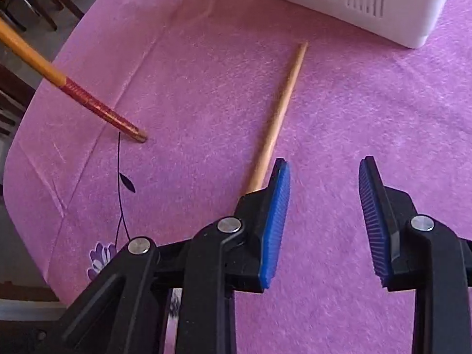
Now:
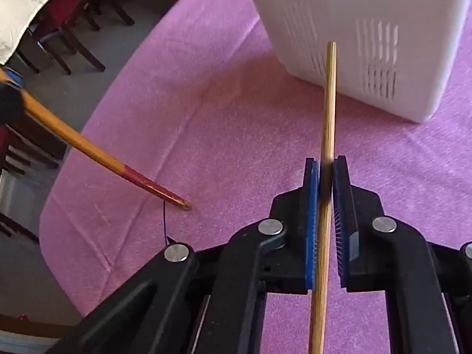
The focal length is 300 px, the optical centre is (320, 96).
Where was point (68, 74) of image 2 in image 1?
[53, 30]
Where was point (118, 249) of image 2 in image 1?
[72, 190]
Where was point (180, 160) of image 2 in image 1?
[141, 86]
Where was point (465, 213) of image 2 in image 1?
[464, 156]
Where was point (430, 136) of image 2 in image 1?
[423, 64]
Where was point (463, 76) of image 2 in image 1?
[461, 5]
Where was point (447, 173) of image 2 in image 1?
[443, 106]
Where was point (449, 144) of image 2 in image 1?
[445, 74]
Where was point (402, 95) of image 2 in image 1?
[392, 9]
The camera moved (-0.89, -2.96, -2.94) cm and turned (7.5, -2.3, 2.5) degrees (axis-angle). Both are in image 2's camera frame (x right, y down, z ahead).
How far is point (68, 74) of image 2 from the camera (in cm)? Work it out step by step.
Match in image 1: (53, 30)
Lens distortion: too large to triangulate
Depth by eye ≈ 157.2 cm
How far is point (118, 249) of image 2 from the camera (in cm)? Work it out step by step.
Match in image 1: (72, 190)
Lens distortion: too large to triangulate
Depth by eye ≈ 19.2 cm
